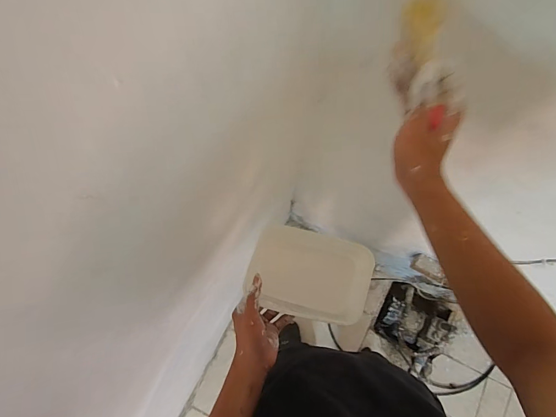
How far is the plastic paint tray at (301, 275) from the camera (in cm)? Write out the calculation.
Opposite edges: (251, 260), (368, 291)
Physical span: about 18.4 cm
Span in the image = sqrt((368 - 251)^2 + (291 - 260)^2) = 121 px
Focal length: about 340 px
Depth = focal length * physical span / span in the image = 340 * 18.4 / 121 = 51.7 cm
